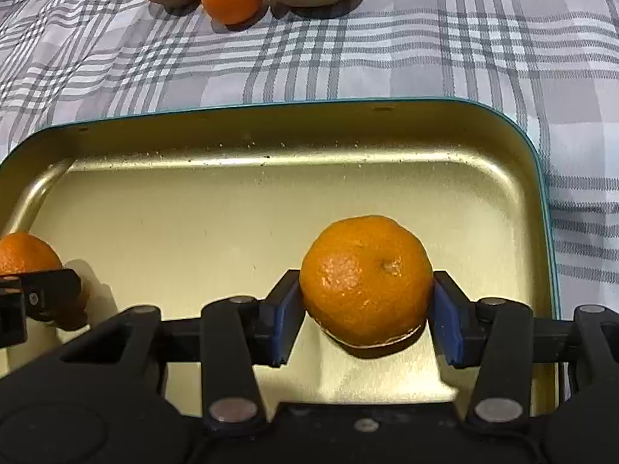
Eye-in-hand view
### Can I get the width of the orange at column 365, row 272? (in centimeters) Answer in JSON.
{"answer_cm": 3.9}

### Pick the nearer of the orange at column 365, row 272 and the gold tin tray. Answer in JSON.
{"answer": "orange"}

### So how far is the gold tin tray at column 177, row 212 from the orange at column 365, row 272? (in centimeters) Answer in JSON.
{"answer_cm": 13.3}

